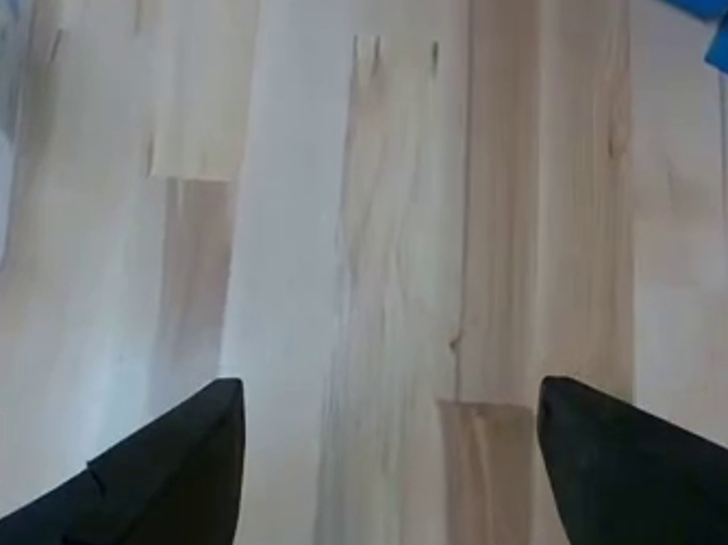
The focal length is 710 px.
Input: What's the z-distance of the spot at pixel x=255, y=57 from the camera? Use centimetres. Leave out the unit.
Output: 31.3
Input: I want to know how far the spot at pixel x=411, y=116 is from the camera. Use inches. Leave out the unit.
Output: 12.5
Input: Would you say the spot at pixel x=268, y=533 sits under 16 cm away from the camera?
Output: no
